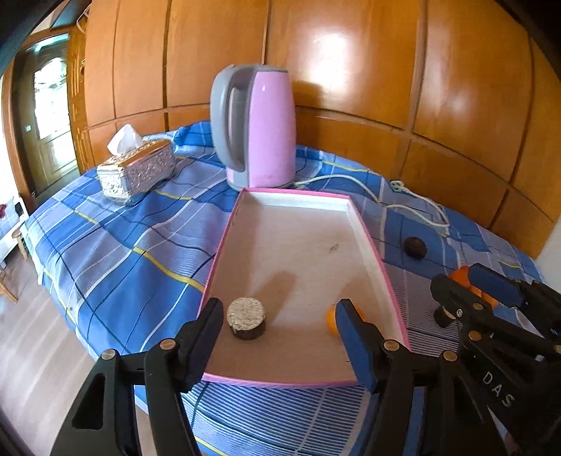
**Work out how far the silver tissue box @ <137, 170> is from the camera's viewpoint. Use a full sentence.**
Relative to the camera, the silver tissue box @ <137, 170> sits at a depth of 35.8 centimeters.

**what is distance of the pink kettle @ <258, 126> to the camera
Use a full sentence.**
Seen from the camera, the pink kettle @ <258, 126> lies at a depth of 32.3 centimeters.

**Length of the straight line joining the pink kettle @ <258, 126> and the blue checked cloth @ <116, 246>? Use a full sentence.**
The straight-line distance between the pink kettle @ <258, 126> and the blue checked cloth @ <116, 246> is 30.9 centimeters.

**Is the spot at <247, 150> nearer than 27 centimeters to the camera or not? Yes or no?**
No.

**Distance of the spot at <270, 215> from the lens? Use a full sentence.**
The estimated depth of the spot at <270, 215> from the camera is 34.8 centimeters.

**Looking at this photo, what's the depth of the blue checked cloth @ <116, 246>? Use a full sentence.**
The blue checked cloth @ <116, 246> has a depth from the camera of 27.9 centimeters.

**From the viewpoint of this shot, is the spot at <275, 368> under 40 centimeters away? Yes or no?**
Yes.

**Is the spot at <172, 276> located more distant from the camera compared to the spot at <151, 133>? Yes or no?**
No.

